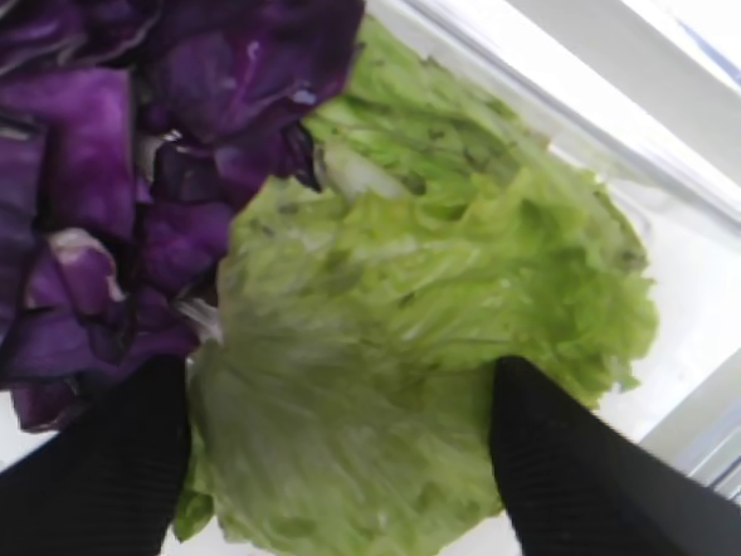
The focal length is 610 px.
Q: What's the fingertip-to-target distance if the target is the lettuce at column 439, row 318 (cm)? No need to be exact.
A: 3 centimetres.
